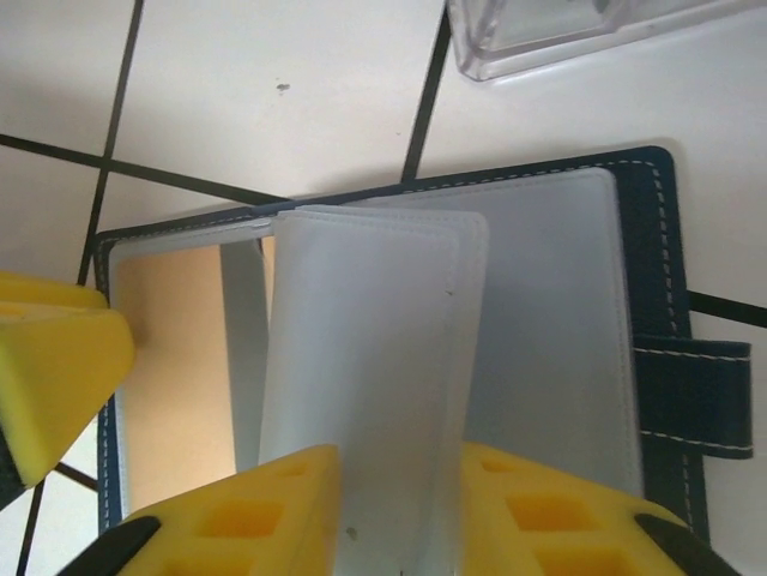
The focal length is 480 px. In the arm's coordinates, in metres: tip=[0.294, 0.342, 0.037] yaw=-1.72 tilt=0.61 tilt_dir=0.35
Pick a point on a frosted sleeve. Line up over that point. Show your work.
Frosted sleeve: at (372, 348)
Spot straight below the gripper: (399, 462)
Gap right in the picture: about -0.005 m
Gap up in the picture: about 0.024 m
Picture right, in the arm's axes = (cos(yaw), sin(yaw)) = (cos(-1.72), sin(-1.72)) = (-0.149, -0.989)
Picture up, in the arm's axes = (-sin(yaw), cos(yaw)) = (0.989, -0.149)
Move = gap right * picture right + gap up * picture up = -0.005 * (-0.149, -0.989) + 0.024 * (0.989, -0.149) = (0.024, 0.001) m
New position = tip + move = (0.294, 0.342) + (0.024, 0.001) = (0.318, 0.343) m
Distance to move = sqrt(0.024^2 + 0.001^2) = 0.024 m
Lined up already (within 0.02 m)? 0.024 >= 0.02, so no
